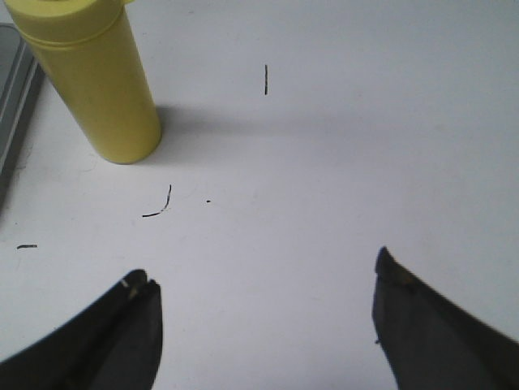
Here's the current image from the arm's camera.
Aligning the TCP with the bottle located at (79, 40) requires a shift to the left.
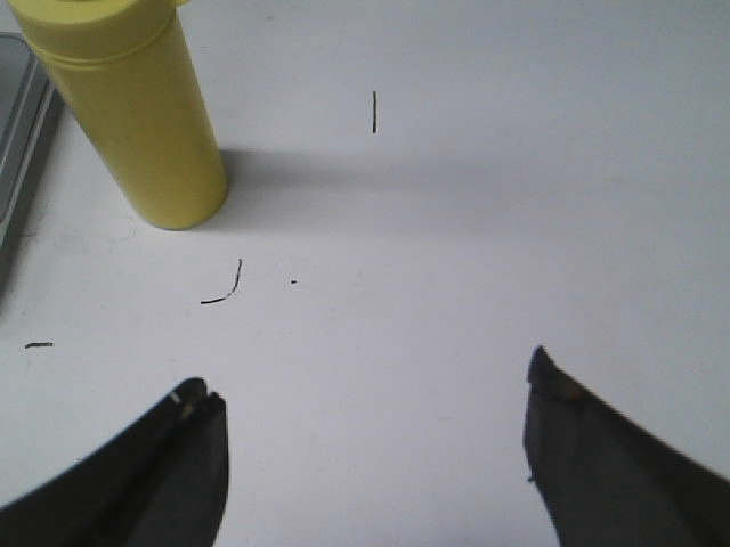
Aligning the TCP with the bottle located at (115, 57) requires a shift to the left.
